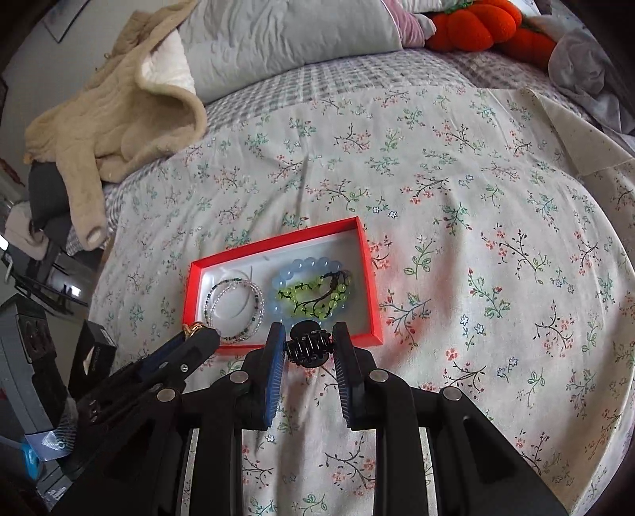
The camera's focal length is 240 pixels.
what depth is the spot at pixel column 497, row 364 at about 5.8 inches
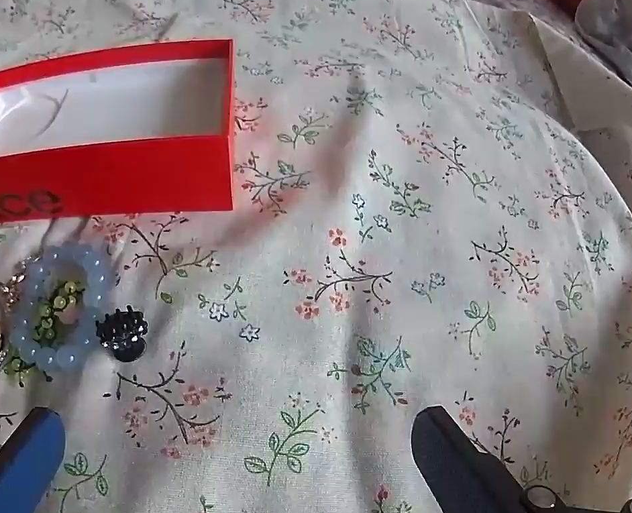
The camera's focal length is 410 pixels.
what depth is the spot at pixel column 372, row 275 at about 8.9 inches
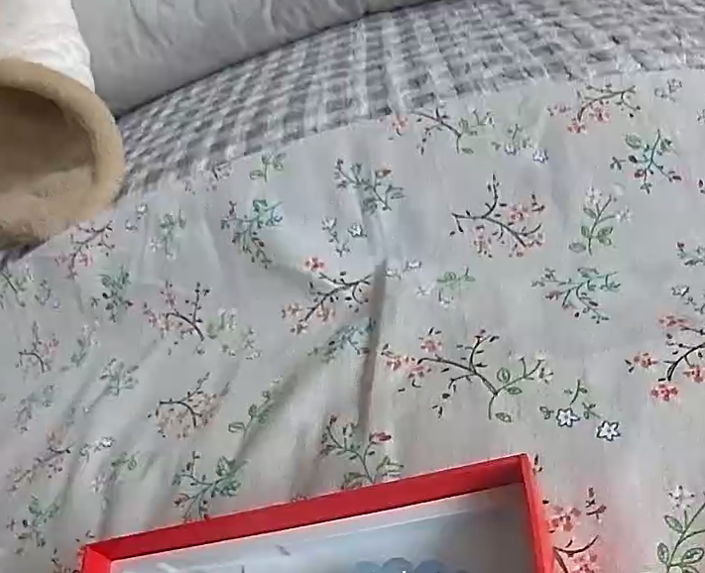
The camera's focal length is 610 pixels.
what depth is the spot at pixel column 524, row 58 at about 16.5 inches
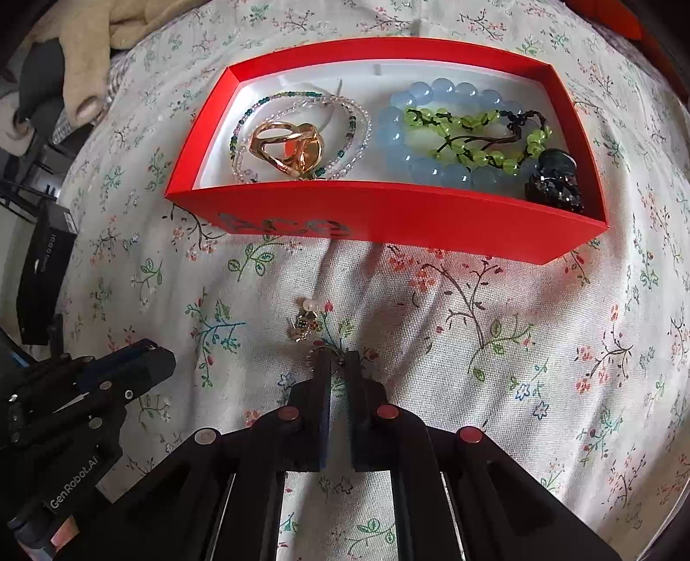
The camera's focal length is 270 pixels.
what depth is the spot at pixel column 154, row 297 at about 5.9 inches
